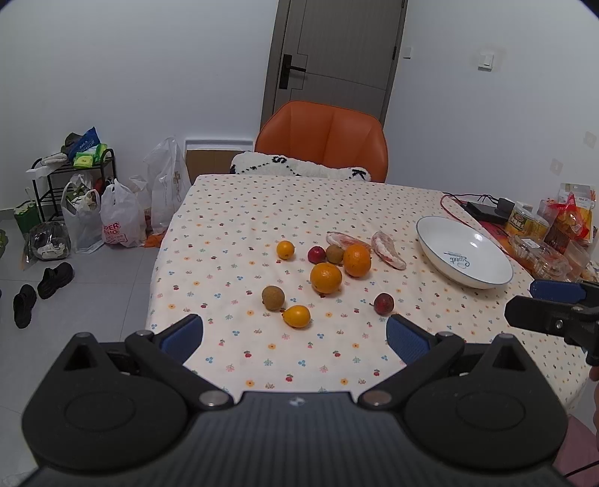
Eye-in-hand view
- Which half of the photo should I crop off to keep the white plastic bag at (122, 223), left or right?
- right
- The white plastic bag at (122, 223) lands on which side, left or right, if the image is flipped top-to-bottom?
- left
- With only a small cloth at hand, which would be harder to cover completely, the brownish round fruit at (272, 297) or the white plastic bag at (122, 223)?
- the white plastic bag
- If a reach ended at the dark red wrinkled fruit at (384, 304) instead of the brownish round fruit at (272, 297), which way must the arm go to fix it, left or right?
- left
